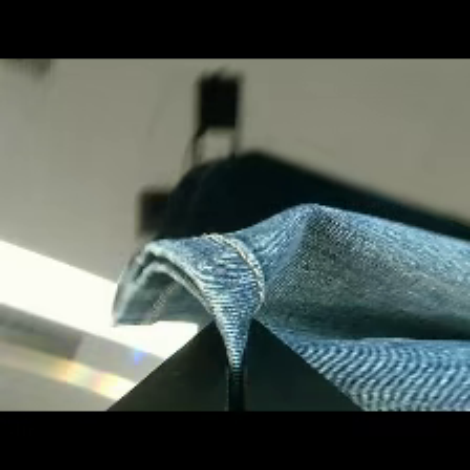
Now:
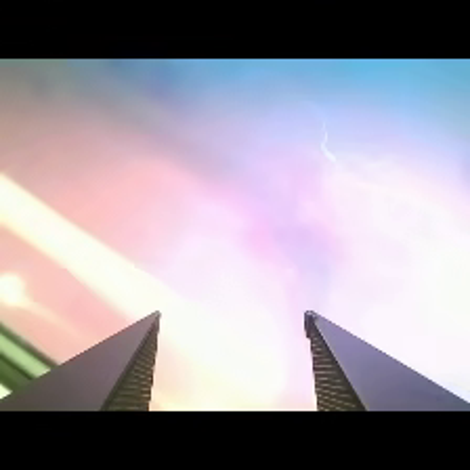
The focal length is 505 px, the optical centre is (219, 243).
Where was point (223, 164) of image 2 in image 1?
out of view
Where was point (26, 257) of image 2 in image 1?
out of view
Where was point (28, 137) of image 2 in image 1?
out of view
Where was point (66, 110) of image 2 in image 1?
out of view
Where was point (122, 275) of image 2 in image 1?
out of view
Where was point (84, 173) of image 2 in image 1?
out of view
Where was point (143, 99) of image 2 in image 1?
out of view
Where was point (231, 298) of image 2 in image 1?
out of view
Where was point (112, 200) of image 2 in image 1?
out of view
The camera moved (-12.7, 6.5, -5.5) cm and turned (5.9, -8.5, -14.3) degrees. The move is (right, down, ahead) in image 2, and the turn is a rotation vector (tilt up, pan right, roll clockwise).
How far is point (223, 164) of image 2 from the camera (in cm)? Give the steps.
Match in image 1: out of view, so can't triangulate
Depth ≈ 34.0 cm
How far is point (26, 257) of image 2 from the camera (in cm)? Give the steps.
Match in image 1: out of view, so can't triangulate
Depth ≈ 37.7 cm
